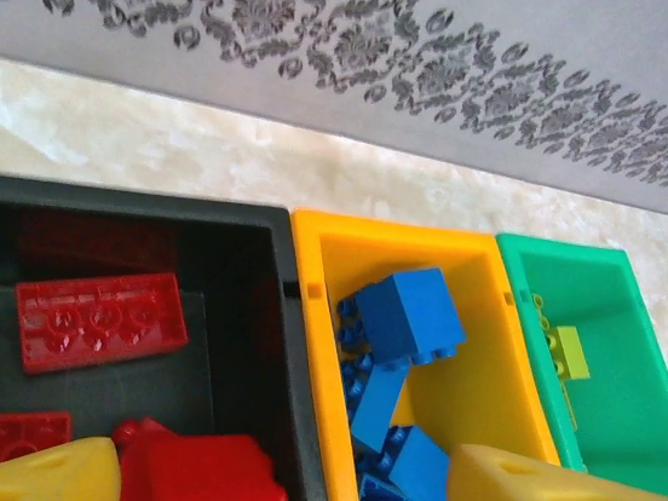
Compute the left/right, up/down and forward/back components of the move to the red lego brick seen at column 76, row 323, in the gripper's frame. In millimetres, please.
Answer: left 84 mm / down 24 mm / forward 97 mm
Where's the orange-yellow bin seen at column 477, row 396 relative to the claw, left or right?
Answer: right
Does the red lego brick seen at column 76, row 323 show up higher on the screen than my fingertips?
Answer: yes
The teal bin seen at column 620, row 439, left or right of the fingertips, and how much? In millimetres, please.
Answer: right 207 mm
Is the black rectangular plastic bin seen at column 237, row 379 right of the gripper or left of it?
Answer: left
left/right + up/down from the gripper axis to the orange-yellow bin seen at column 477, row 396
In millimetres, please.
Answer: right 97 mm / down 79 mm
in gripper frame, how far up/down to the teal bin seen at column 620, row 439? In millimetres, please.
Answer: down 137 mm
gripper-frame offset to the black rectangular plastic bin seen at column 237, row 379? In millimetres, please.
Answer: left 19 mm / down 50 mm / forward 96 mm
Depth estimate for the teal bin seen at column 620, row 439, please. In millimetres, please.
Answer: 290 mm
